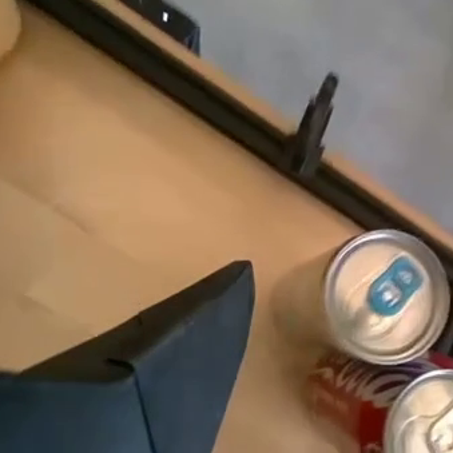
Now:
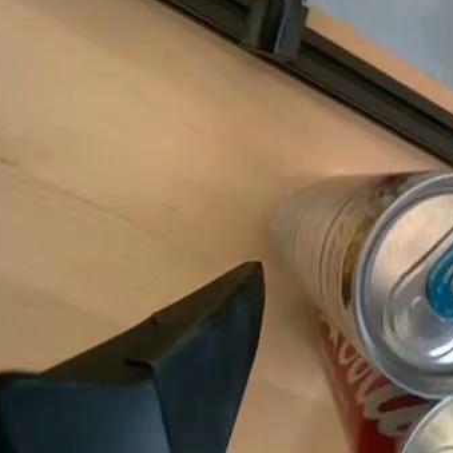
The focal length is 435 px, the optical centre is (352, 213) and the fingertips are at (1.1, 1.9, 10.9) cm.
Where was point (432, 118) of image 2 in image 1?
[396, 225]
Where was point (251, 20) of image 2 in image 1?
[287, 153]
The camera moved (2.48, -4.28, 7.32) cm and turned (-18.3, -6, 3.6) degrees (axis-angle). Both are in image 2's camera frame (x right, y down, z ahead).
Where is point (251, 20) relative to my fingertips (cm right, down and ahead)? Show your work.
Match in image 1: (287, 153)
Lens distortion: small
Corrected for the turn = (287, 153) rotated by (18.3, 6, -3.6) degrees = (321, 4)
Shift in x = 321 - 251 = 70 px
Pixels from centre = 321 - 352 = -31 px
Depth = (focal length · move right - pixels from centre · move ahead) / shift = (435 · 2.48 - (-31) · 7.32) / 70 = (1078.8 - (-226.92)) / 70 = 1305.72 / 70 = 18.7 cm
Right of the camera = (x - centre x) · depth / focal length = (251 - 352) · 18.7 / 435 = -4.3 cm
Down from the camera = (y - centre y) · depth / focal length = (20 - 213) · 18.7 / 435 = -8.3 cm
Offset = (right, down, depth) - fingertips = (-4.3, -8.3, 18.7) - (1.1, 1.9, 10.9) = (-5.4, -10.2, 7.8) cm
If I closed now, would that point be between the fingertips? no
